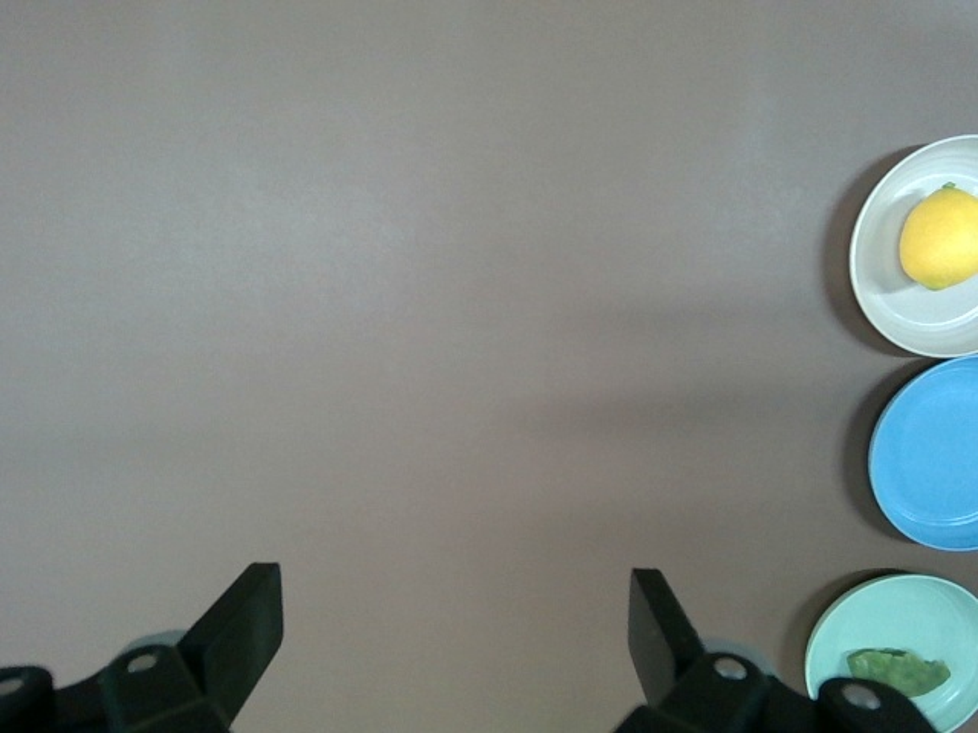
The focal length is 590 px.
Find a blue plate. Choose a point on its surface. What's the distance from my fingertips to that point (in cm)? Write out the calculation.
Where the fingertips would meet: at (456, 596), depth ≈ 16.4 cm
Blue plate: at (925, 435), depth ≈ 57.8 cm
Ahead = object depth − fingertip depth = 57.8 − 16.4 = 41.4 cm
Right of the fingertips ≈ 43.5 cm
Down from the fingertips ≈ 0.0 cm
Straight-line distance = √(ahead² + right² + down²) = √(41.4² + 43.5² + 0.0²) = 60.1 cm
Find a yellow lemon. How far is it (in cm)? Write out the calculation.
Pixel: (939, 237)
Edge pixels: (939, 190), (939, 289)
Apparent size = 289 − 190 = 99 px
Physical size ≈ 8.5 cm
Distance from the camera = focal length × physical size / apparent size = 590 × 8.5 / 99 = 50.7 cm
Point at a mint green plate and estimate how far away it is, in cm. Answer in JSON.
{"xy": [922, 614], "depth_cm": 60.9}
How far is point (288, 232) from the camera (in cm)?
54.3
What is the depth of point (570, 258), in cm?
55.2
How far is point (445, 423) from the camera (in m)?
0.58
